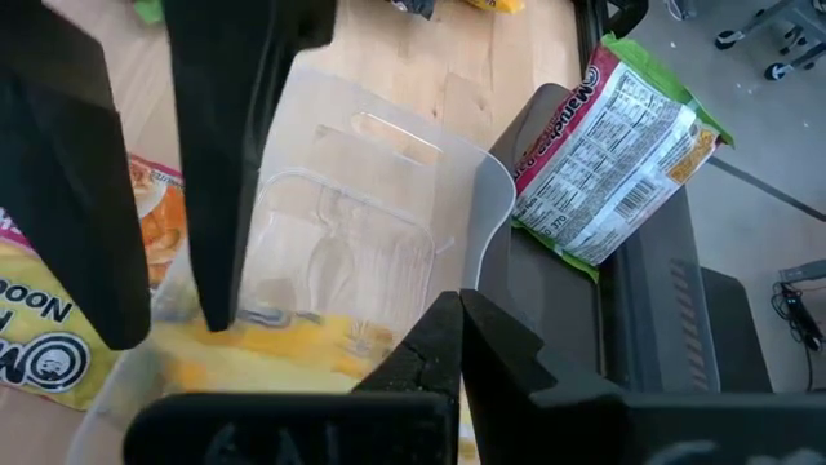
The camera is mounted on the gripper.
**Question:** Set the gripper width for the green-edged packet: how wide is it (cm)? Round it.
**Answer:** 14cm

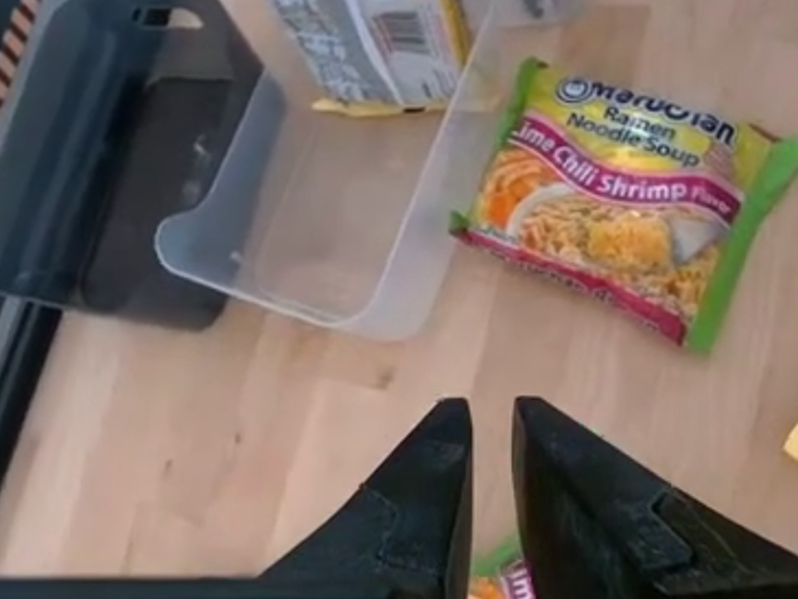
**Question:** Set the gripper width for the lime-edged packet: how wide is it (cm)? Round it.
**Answer:** 14cm

